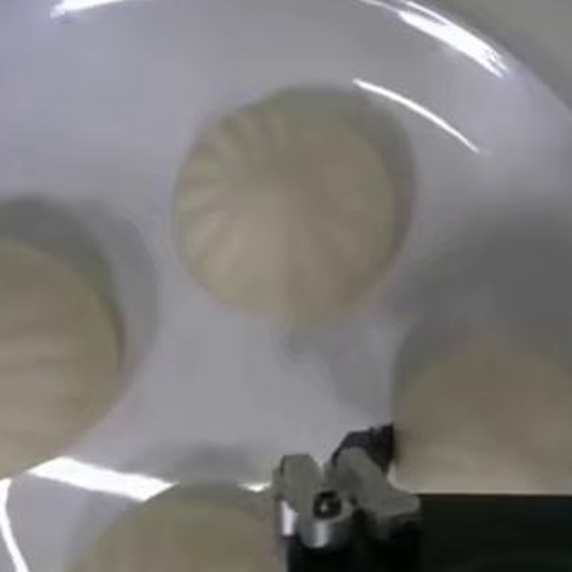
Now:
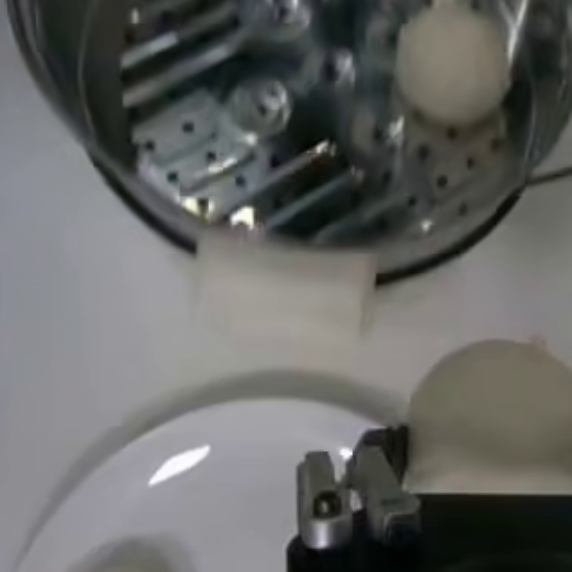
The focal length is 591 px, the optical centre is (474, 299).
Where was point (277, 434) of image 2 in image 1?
[321, 31]
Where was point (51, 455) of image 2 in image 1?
out of view
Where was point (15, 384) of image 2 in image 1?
out of view
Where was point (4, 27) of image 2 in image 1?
out of view
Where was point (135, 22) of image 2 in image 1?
out of view
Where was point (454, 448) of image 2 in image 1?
moved
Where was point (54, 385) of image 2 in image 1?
out of view
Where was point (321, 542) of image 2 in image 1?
on the gripper
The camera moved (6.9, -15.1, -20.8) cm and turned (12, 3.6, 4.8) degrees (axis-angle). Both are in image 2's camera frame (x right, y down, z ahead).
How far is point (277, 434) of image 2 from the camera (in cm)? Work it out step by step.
Match in image 1: (321, 31)
Lens distortion: small
Corrected for the turn = (321, 31) rotated by (-12, -3.6, -4.8) degrees = (276, 180)
Shift in y = 180 - 434 = -254 px
Pixels from centre = 180 - 299 = -119 px
Depth = (focal length * move down - pixels from centre * move ahead) / shift = (591 * (-15.1) - (-119) * (-20.8)) / (-254) = (-8924.1 - 2475.2) / (-254) = -11399.3 / (-254) = 44.9 cm
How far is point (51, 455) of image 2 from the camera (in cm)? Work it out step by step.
Match in image 1: out of view, so can't triangulate
Estimated depth ≈ 41.9 cm
